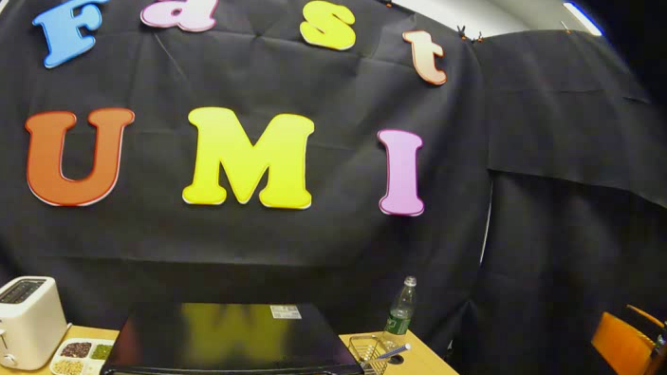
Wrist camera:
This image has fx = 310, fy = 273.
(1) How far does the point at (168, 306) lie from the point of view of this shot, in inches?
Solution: 14.5in
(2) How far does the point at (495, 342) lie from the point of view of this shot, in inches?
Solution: 32.3in
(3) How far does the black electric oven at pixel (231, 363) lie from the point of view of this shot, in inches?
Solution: 10.2in
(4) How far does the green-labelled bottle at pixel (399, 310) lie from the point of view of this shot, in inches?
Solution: 24.3in
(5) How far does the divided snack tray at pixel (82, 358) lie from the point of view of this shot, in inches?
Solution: 12.8in
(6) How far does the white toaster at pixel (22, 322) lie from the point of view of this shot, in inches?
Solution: 9.6in
